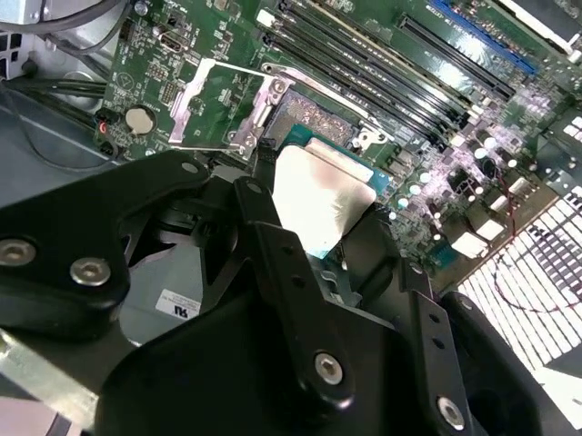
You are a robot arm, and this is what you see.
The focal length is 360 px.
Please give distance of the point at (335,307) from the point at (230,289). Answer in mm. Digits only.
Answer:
27
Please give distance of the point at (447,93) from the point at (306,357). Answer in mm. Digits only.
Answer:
228
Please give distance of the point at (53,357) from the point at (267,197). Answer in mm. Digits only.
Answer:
66
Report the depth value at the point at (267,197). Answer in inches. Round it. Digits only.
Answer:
4
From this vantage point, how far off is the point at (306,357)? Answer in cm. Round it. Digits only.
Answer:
6
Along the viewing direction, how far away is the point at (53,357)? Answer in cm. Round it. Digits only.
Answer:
6
